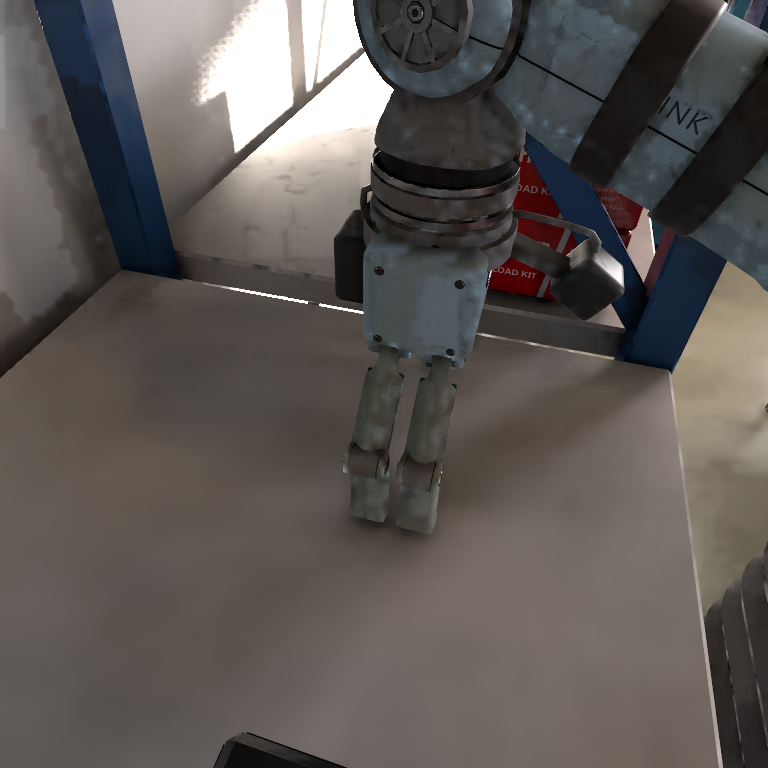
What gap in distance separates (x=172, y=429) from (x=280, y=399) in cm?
7.0

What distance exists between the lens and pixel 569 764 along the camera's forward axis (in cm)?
24.0

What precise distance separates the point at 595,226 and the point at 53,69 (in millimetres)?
401

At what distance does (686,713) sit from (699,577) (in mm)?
1704

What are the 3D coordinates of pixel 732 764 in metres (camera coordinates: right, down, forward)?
(0.360, 0.393, 0.606)

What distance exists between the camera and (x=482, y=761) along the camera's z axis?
24.0cm

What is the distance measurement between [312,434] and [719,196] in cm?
25.5

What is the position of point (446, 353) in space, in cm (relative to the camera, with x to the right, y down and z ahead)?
(2.8, -1.4, 26.4)

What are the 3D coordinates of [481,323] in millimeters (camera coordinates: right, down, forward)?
(81, -50, 486)

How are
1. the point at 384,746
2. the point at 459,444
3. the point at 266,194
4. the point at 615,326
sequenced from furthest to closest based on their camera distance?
1. the point at 266,194
2. the point at 615,326
3. the point at 459,444
4. the point at 384,746

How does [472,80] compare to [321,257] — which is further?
[321,257]

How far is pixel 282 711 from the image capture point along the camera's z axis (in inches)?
9.93

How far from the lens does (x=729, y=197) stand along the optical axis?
0.600 ft

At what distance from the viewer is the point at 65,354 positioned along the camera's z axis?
0.418m

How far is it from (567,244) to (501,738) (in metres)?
0.334

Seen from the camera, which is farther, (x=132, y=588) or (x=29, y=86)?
(x=29, y=86)

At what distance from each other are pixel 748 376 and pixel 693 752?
251.1cm

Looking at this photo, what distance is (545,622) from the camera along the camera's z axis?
0.284 metres

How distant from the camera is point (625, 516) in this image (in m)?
0.329

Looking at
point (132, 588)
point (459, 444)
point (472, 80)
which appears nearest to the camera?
point (472, 80)

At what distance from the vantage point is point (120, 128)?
1.383 feet

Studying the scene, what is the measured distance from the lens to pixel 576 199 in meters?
0.378

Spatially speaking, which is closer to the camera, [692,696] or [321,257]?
[692,696]
